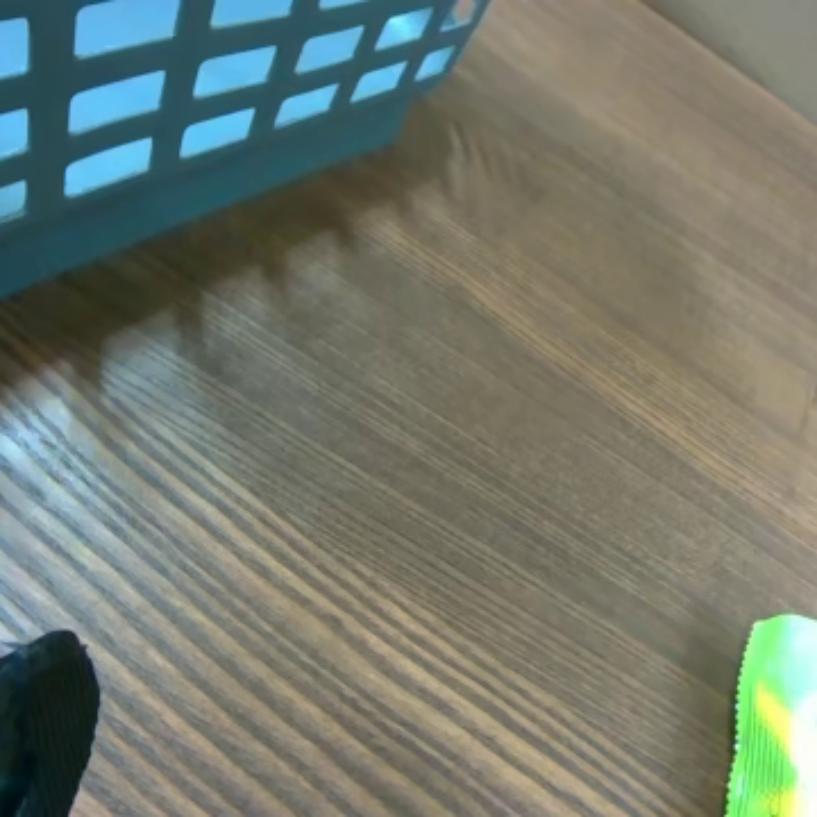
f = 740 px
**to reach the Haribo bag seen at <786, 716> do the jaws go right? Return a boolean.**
True

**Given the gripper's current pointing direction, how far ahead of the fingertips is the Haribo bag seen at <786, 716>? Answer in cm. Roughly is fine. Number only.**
9

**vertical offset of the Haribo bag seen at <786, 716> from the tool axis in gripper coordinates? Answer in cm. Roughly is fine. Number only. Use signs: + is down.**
12

